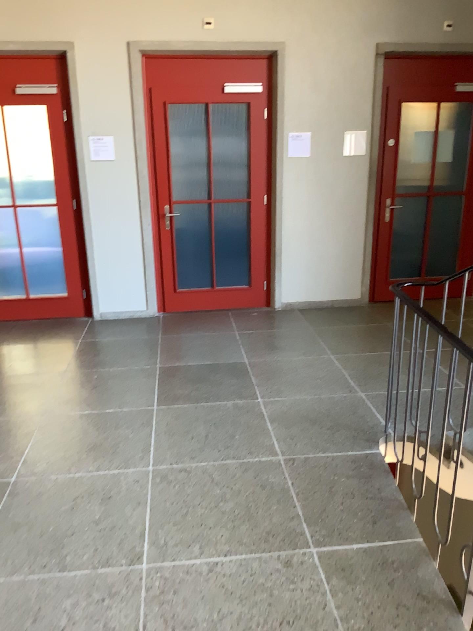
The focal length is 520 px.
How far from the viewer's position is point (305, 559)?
2104 millimetres

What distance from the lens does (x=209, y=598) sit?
1.92 meters

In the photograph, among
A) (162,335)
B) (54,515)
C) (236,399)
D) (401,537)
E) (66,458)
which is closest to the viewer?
(401,537)

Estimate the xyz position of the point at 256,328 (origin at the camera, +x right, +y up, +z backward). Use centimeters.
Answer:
(19, -18, -481)

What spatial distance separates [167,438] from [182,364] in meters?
1.08

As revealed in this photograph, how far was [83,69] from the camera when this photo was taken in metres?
4.57

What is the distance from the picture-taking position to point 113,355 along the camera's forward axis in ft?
13.9

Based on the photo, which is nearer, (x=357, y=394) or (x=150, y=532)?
(x=150, y=532)

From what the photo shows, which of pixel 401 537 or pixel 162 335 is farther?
pixel 162 335

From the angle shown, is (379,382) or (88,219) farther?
(88,219)

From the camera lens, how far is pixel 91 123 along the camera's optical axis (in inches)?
184

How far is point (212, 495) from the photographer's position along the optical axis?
8.22 feet

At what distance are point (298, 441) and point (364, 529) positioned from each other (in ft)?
2.47

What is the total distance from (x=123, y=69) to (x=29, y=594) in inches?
162

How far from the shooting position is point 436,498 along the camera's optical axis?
6.80 feet

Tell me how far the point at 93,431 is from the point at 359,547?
5.42 feet

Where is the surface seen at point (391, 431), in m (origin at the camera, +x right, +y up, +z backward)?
(0.80, -0.63, -2.69)

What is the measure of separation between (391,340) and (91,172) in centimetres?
332

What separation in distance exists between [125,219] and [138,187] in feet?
1.07

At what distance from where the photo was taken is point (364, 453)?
2.84 meters

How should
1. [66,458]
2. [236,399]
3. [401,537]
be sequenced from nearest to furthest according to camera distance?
[401,537]
[66,458]
[236,399]

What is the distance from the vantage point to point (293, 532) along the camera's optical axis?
2.26m

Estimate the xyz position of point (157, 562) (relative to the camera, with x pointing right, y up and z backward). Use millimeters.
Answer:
(-312, -1015, -2096)
